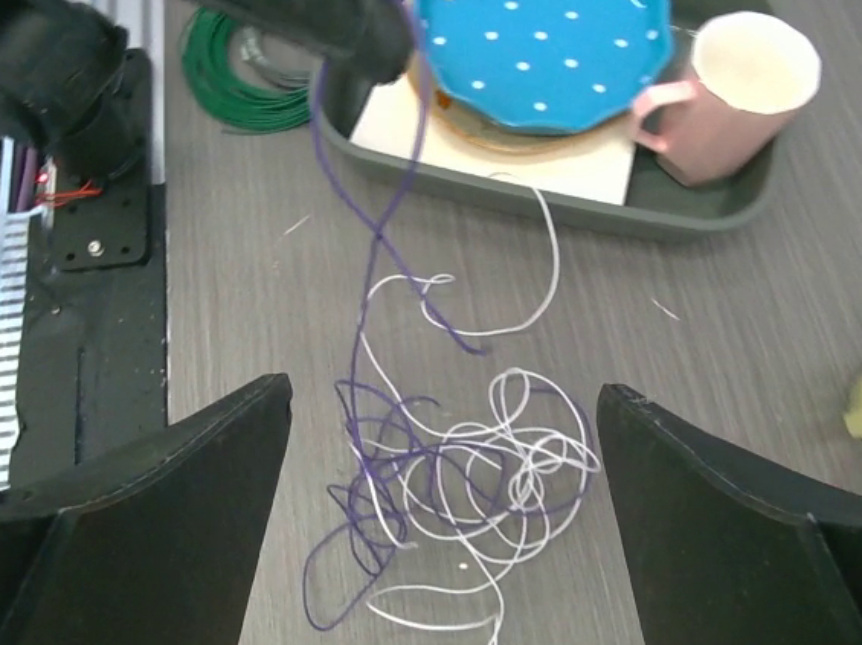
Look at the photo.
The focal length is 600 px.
Is the pink cup at x=752, y=69 less than 0.3 meters from where the fingers end? Reply YES or NO.
NO
Is the dotted blue plate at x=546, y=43 less than 0.3 meters from where the fingers end? Reply YES or NO.
NO
